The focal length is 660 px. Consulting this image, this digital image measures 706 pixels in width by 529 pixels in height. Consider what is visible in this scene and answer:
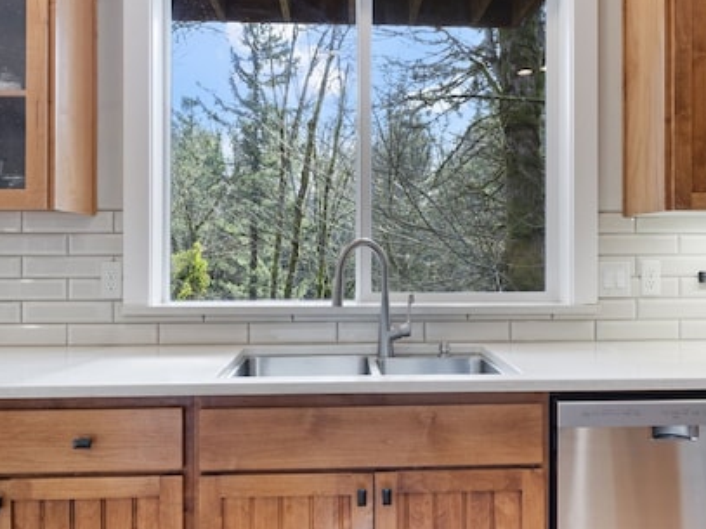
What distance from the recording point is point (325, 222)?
2.35 metres

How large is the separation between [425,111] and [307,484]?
1352 mm

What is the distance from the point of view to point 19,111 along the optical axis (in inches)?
74.6

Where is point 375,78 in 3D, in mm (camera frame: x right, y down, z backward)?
(82, -663, -2331)

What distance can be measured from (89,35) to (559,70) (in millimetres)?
1589

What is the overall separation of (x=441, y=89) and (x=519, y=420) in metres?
1.24

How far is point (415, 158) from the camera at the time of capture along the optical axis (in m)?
2.35

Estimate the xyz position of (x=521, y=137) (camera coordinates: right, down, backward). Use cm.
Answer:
(61, -46, -234)

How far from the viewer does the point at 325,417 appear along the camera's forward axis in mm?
1632

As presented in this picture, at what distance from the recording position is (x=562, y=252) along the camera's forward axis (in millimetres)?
2291

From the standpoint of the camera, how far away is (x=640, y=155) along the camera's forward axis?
82.2 inches

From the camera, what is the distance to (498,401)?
1641 mm

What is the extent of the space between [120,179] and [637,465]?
1.78m

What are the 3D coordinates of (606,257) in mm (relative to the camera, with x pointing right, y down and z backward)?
(882, -25, -2254)

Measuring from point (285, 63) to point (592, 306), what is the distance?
1.37m

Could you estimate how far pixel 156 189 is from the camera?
227 cm

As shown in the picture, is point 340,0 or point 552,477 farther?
point 340,0

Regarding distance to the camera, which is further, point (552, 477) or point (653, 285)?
point (653, 285)

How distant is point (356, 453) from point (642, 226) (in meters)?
1.32

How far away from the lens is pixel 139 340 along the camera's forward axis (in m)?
2.23

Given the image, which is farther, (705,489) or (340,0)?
(340,0)
